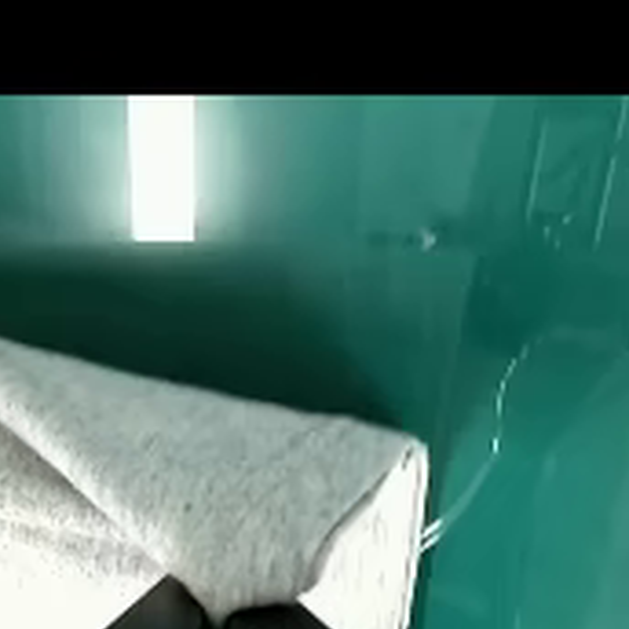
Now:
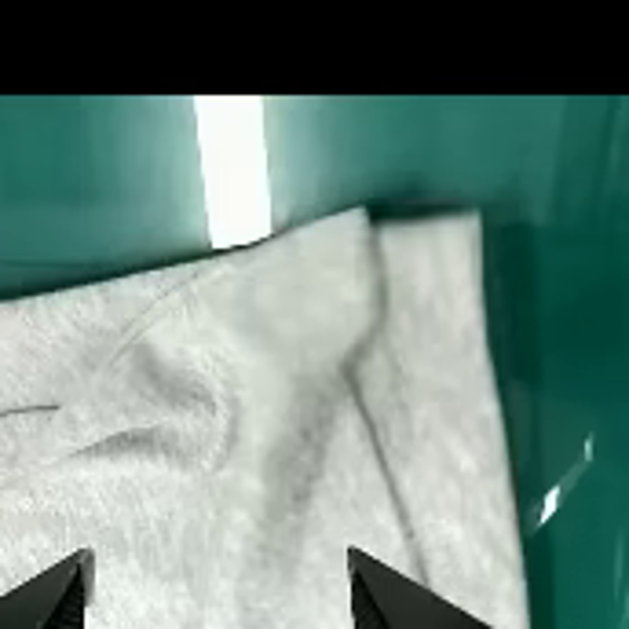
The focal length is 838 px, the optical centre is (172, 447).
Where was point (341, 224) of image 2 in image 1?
[291, 445]
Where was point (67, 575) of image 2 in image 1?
on the gripper
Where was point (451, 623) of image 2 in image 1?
on the gripper
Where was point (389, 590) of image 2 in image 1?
on the gripper
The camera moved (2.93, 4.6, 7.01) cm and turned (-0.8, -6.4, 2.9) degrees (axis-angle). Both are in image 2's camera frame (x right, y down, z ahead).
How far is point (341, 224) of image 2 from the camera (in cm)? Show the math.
Same point in image 1: (291, 445)
Lens distortion: small
With the camera's turn undone = (291, 445) rotated by (0.8, 6.4, -2.9) degrees = (388, 425)
Shift in y = 425 - 224 = 201 px
Pixels from centre = 425 - 447 = -22 px
Depth = (focal length · move down - pixels from centre · move ahead) / shift = (838 · 4.6 - (-22) · 7.01) / 201 = (3854.8 - (-154.22)) / 201 = 4009.02 / 201 = 19.9 cm
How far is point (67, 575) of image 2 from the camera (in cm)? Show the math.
Same point in image 1: it moves with the camera, so can't triangulate
Depth ≈ 15.1 cm
